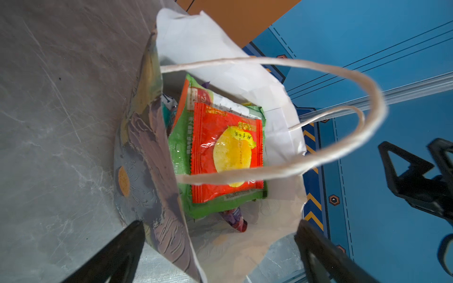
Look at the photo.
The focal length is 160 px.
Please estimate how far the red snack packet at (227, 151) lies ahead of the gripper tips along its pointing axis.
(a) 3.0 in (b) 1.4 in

(a)

